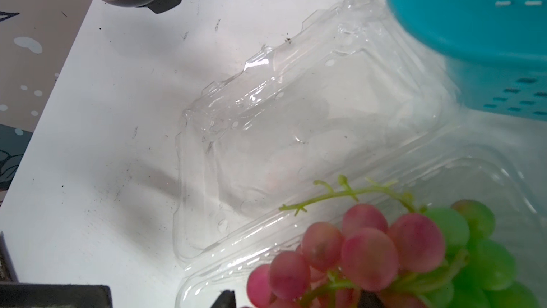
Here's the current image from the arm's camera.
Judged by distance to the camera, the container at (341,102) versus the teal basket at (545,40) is farther.
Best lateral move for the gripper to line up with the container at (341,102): right.
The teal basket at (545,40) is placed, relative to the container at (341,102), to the right in this shot.
